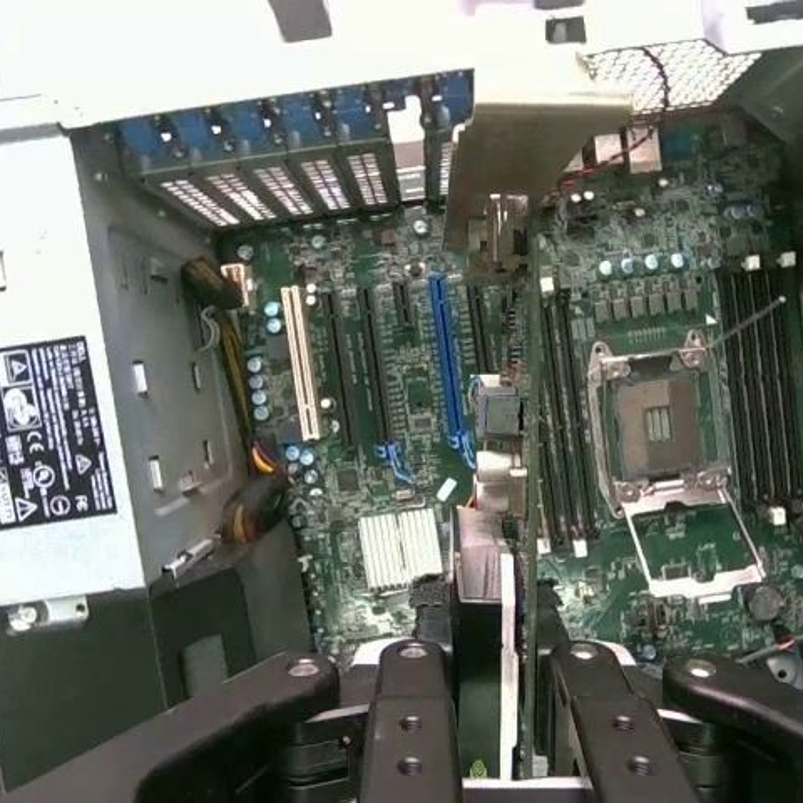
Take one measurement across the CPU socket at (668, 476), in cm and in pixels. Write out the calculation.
Actual size ≈ 13.7 cm
Edge pixels: (640, 354), (697, 598)
Size in the image = √((697 − 640)² + (598 − 354)²) = 251 px
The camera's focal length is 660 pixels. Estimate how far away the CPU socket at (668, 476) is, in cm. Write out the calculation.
Depth = focal length × actual size ÷ size in the image = 660 × 13.7 ÷ 251 = 36.0 cm
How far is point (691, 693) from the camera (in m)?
0.097
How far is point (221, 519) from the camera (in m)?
0.318
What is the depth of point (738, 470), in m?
0.384
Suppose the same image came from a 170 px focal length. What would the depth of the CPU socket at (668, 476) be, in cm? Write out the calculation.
Depth = focal length × actual size ÷ size in the image = 170 × 13.7 ÷ 251 = 9.3 cm
